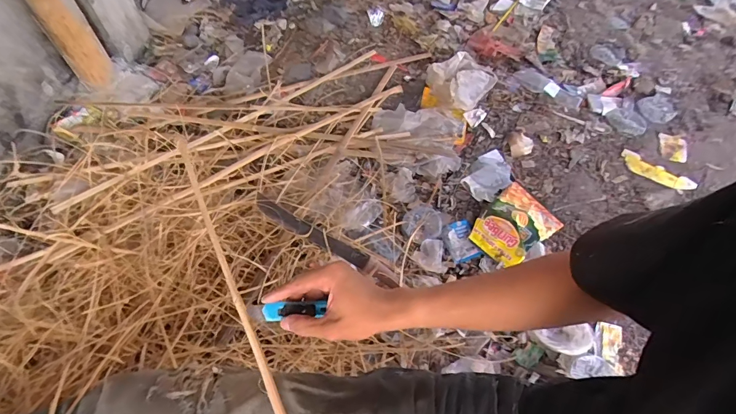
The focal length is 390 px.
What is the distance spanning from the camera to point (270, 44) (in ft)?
3.93

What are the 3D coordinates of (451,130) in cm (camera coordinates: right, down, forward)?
(21.6, -19.7, 100.7)

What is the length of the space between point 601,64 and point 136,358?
1382mm

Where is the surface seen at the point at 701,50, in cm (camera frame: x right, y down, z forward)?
(100.4, -47.2, 117.0)

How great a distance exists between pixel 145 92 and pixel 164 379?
0.93 meters

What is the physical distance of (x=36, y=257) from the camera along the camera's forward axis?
81.1cm

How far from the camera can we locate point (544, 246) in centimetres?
85.8

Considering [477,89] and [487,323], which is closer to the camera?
[487,323]

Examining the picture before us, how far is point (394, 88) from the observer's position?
106.1 cm

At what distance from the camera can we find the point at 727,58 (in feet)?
3.79

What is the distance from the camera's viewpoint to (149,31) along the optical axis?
125.9 centimetres

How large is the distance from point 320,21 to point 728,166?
1144 mm

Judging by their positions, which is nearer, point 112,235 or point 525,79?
point 112,235

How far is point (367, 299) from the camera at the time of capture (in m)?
0.44

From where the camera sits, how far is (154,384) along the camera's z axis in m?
0.46

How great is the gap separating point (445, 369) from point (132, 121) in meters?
0.98

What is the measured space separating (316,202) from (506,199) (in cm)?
43.8

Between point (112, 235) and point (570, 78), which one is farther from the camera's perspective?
point (570, 78)

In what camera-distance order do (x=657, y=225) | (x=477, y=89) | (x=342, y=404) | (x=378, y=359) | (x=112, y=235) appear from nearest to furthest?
(x=657, y=225) < (x=342, y=404) < (x=378, y=359) < (x=112, y=235) < (x=477, y=89)

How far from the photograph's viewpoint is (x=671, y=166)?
3.011 ft

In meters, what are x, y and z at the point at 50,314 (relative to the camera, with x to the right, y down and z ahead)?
(-0.593, 0.201, 0.726)

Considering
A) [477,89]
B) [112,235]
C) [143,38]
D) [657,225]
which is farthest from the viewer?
[143,38]

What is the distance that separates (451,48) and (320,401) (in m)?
1.07
